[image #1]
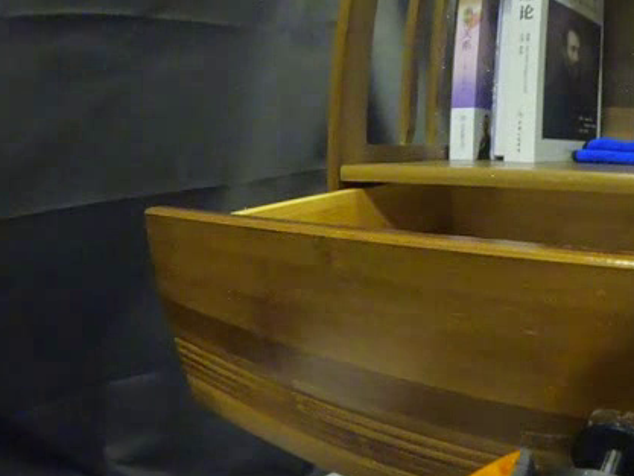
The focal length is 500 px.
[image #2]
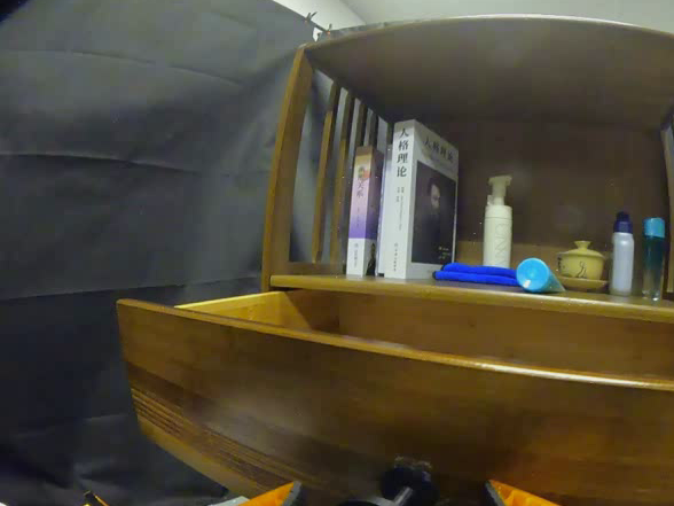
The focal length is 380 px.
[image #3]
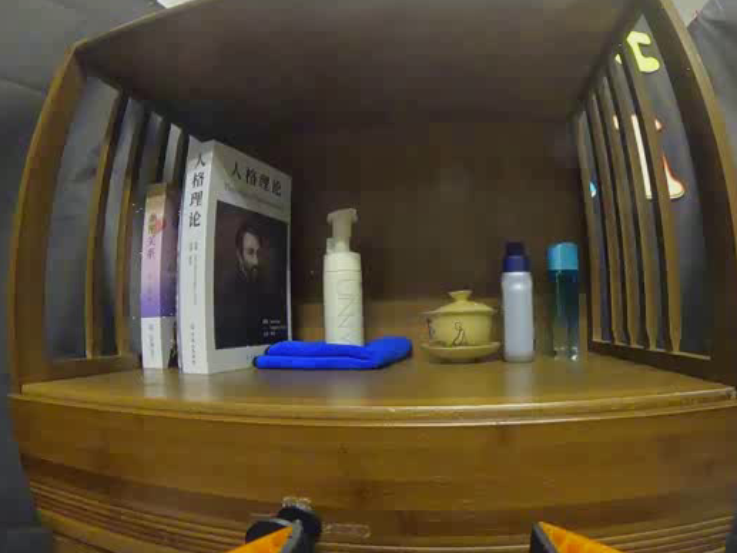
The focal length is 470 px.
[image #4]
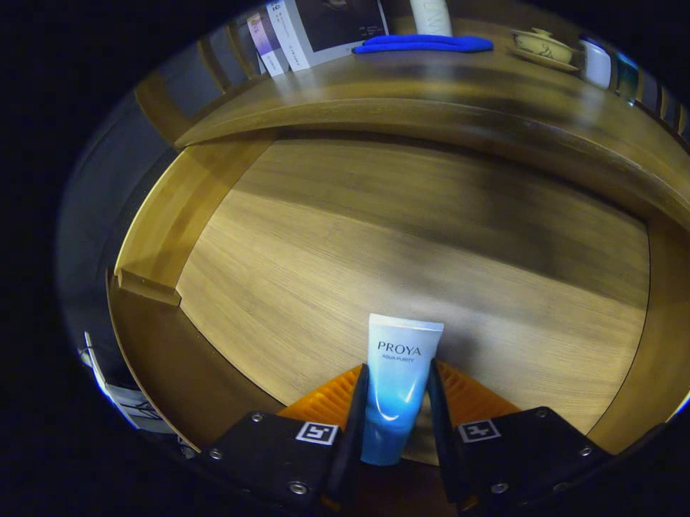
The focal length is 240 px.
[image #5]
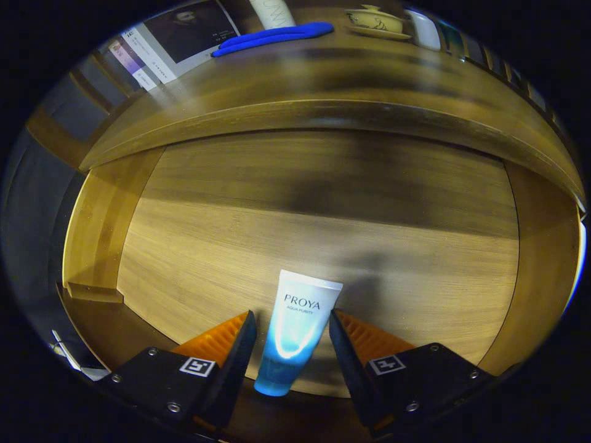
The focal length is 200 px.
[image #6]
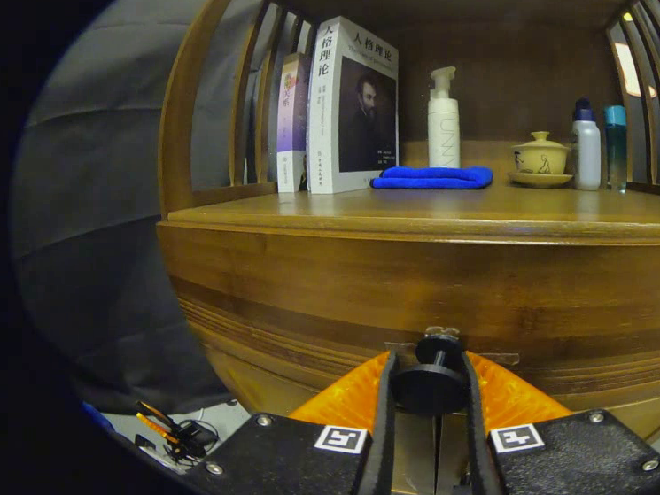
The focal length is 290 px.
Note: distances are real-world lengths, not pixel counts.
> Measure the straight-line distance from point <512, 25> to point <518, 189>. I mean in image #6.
40.1 centimeters
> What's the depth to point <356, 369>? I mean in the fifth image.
6.5 centimeters
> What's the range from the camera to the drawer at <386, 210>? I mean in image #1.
39.9 centimeters
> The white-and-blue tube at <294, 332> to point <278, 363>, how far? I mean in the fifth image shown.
3.6 centimeters
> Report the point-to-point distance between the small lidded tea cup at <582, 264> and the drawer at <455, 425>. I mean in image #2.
45.8 centimeters
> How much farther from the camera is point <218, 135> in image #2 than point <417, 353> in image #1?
87.7 centimeters
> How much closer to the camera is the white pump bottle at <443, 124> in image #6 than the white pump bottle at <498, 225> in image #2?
21.5 centimeters
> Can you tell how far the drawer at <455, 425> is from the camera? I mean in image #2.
11.9 centimeters
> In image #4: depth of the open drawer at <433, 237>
17.2 centimeters
